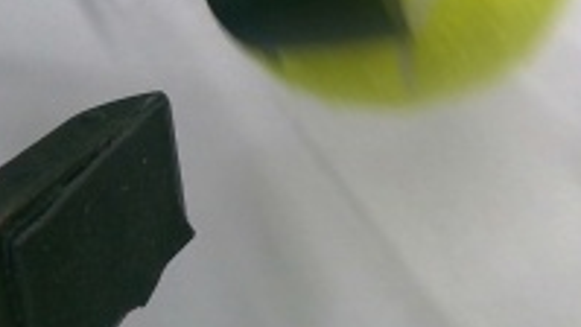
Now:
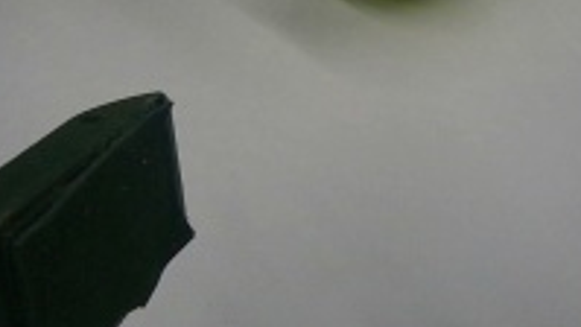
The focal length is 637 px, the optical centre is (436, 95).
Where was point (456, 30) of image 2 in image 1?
out of view
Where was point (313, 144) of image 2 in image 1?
out of view
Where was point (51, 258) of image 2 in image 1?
on the gripper
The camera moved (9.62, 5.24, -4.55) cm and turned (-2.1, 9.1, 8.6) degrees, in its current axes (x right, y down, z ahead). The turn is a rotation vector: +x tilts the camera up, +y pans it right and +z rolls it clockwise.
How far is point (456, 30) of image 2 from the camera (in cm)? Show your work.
In image 1: out of view, so can't triangulate
Depth by eye: about 21.3 cm
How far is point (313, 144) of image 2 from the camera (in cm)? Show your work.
In image 1: out of view, so can't triangulate
Depth by eye: about 17.4 cm
